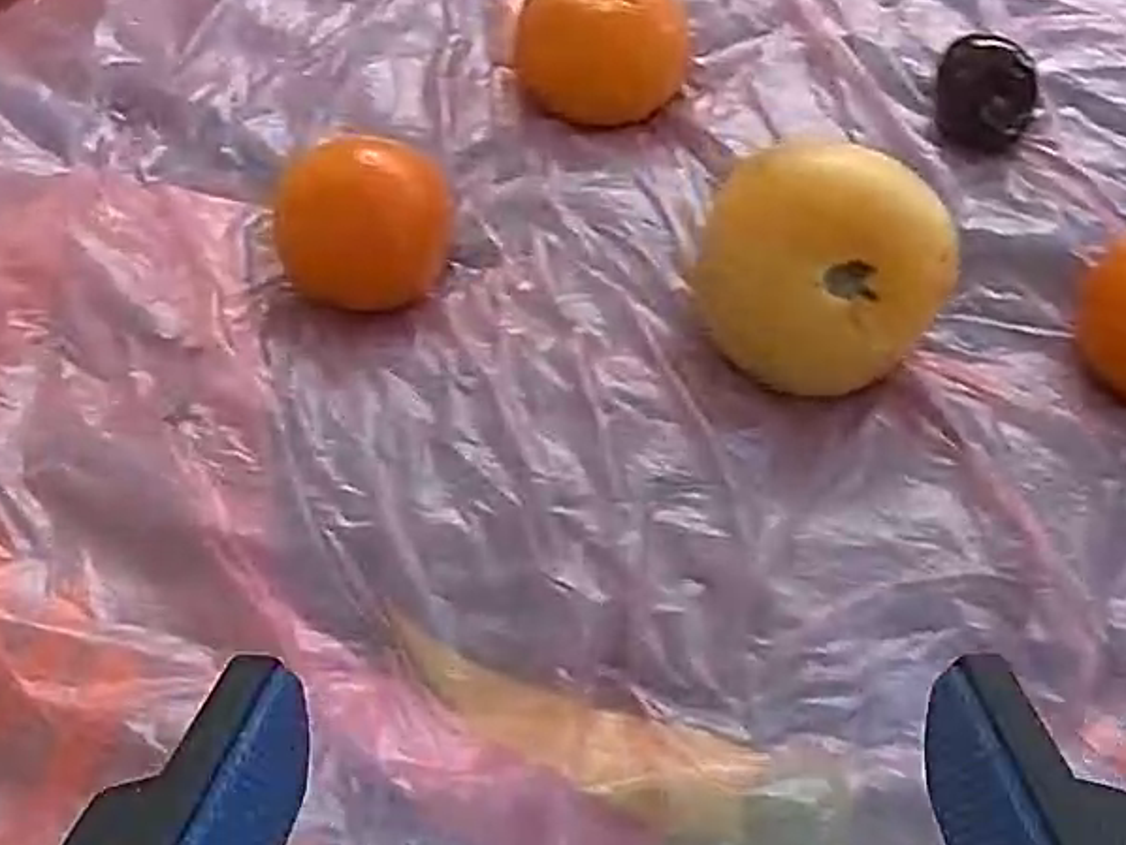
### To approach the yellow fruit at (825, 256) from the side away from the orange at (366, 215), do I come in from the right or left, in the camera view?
Right.

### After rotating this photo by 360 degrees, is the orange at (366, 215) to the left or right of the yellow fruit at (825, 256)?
Left.

